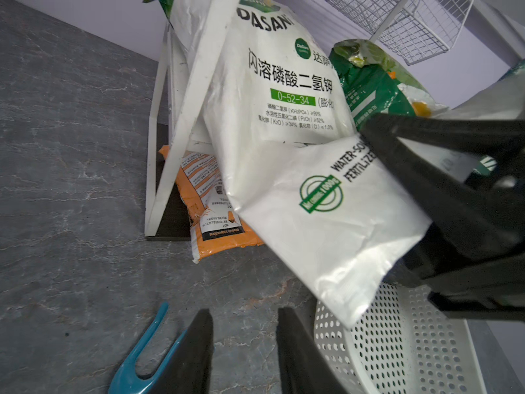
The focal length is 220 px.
Operator: Quick sanity check: is the orange bag @ 219,231 closer than 7 centimeters to the end effector tips? Return a boolean.
Robot: false
Operator: Along the approach direction, how far must the gripper still advance to reach the white perforated plastic basket @ 405,350?
Robot: 16.0 centimeters
Operator: Check: the white perforated plastic basket @ 405,350 lies to the left of the end effector? Return a boolean.
Robot: false
Operator: How far does the TCP still need to travel forward to reach the level of the white fertilizer bag @ 319,199?
Robot: 2.4 centimeters
